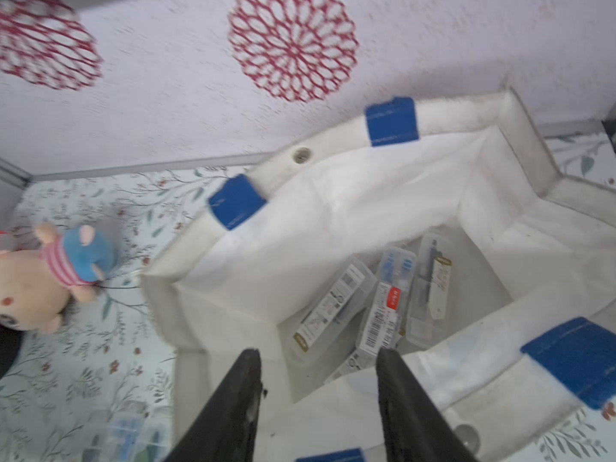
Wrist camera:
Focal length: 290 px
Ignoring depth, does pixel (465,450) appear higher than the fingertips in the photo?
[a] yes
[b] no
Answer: b
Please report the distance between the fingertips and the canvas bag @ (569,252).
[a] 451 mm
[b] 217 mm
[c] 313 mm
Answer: b
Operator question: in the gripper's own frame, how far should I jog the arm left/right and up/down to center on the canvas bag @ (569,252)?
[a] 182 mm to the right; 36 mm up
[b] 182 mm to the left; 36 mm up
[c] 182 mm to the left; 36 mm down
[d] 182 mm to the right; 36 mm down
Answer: d
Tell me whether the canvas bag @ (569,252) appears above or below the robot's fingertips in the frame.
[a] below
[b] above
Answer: b
